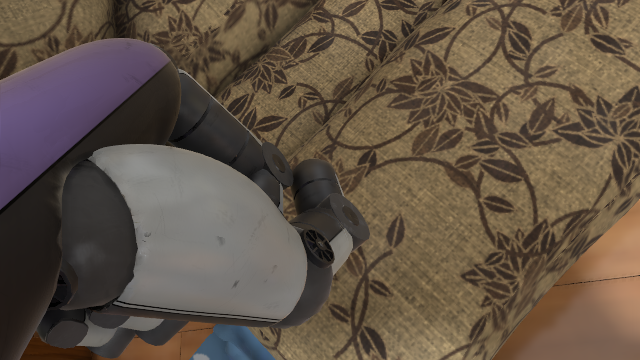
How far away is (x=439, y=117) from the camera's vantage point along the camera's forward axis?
39.5cm

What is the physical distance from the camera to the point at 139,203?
0.123 metres

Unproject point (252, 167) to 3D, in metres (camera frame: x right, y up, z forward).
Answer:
(-0.034, 0.006, 0.241)

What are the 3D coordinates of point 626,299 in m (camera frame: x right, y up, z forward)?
(0.431, -0.168, 0.679)

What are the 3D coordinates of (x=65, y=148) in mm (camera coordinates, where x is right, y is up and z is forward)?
(-63, 8, 120)

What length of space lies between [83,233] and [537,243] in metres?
0.325

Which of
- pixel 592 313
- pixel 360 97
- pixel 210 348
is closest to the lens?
pixel 360 97

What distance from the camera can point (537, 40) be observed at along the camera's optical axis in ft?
1.294

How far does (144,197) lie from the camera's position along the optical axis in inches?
4.87

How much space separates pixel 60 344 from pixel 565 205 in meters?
0.334

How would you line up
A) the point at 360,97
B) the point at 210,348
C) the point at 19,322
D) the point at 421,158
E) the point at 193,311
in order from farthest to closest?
the point at 210,348 → the point at 360,97 → the point at 421,158 → the point at 193,311 → the point at 19,322

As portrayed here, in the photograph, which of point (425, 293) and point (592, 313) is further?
point (592, 313)

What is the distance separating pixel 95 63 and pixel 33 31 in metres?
0.341

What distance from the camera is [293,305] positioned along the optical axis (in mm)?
170

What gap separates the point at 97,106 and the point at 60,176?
31 millimetres

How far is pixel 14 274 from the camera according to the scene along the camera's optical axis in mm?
94

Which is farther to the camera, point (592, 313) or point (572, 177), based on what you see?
point (592, 313)

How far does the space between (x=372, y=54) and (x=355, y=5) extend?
6.3 cm

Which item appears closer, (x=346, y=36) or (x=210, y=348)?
(x=346, y=36)

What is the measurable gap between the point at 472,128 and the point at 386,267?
13.0cm

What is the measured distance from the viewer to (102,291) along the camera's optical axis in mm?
121

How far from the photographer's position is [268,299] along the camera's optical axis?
160 mm

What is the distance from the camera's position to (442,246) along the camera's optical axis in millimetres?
361
